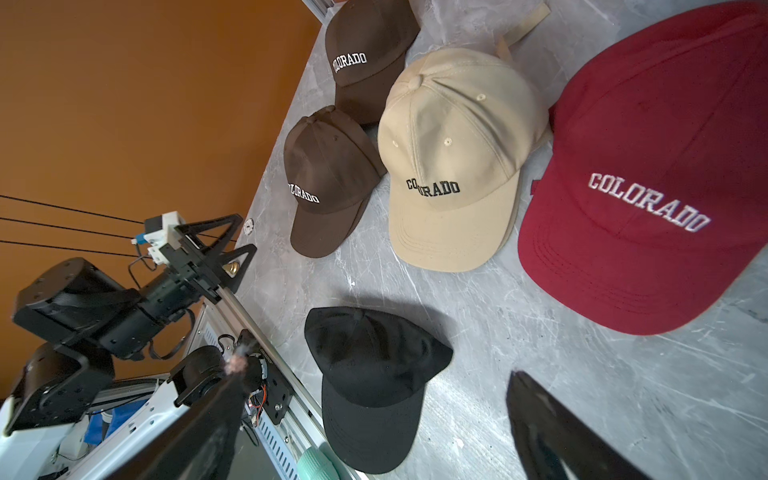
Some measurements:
In terms of width, is the beige cap located at (x=462, y=125) smaller than 30 cm? Answer: Yes
For the brown cap located at (x=334, y=167) to reach the location of the plain black fabric baseball cap located at (x=377, y=355), what distances along the camera's left/right, up/down and forward/back are needed? (in centimetres) Answer: Right 6.5 cm, then down 23.5 cm, then back 8.3 cm
For the red cap located at (x=644, y=231) to end up horizontally centred in the image, which way sideways does it need to move? Answer: Left
is the red cap located at (x=644, y=231) closer to the camera than the plain black fabric baseball cap located at (x=377, y=355) or farther? one word please Answer: Closer
